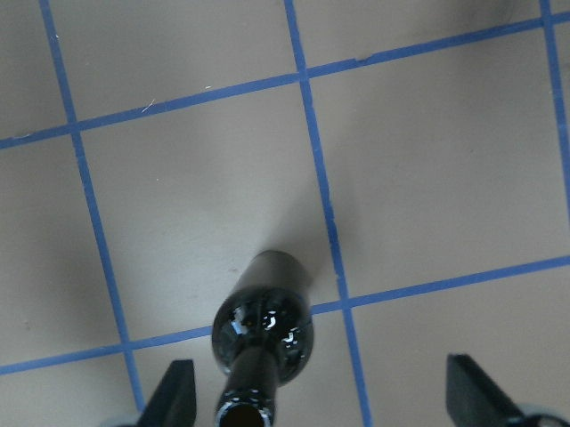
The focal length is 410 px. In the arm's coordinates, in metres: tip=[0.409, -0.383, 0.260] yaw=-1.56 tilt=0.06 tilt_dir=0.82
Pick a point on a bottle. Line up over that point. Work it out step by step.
Bottle: at (262, 333)
Spot straight below the gripper: (310, 255)
Error right in the image ≈ -0.033 m
Error up in the image ≈ -0.022 m
Image right, in the arm's axes = (cos(yaw), sin(yaw)) = (cos(-1.56), sin(-1.56)) = (0.011, -1.000)
Image up, in the arm's axes = (-sin(yaw), cos(yaw)) = (1.000, 0.011)
Move = error right × image right + error up × image up = -0.033 × (0.011, -1.000) + (-0.022) × (1.000, 0.011) = (-0.022, 0.033) m
Target = tip + move = (0.409, -0.383) + (-0.022, 0.033) = (0.387, -0.350) m
Distance to move = √((-0.022)² + 0.033²) = 0.040 m
Already lined up (within 0.02 m)? 0.040 ≥ 0.02, so no
